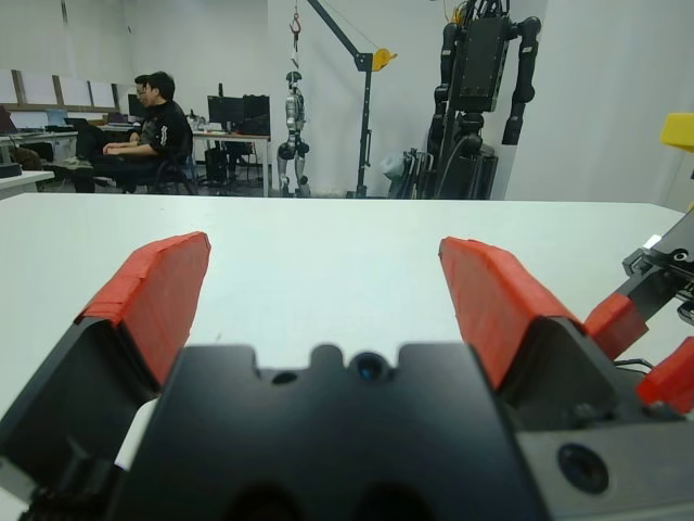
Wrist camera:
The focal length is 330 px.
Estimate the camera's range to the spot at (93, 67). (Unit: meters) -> approximately 3.51 m
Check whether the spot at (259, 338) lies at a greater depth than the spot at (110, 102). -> no
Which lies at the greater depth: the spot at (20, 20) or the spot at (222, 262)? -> the spot at (20, 20)
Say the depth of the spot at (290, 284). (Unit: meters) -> approximately 0.34 m
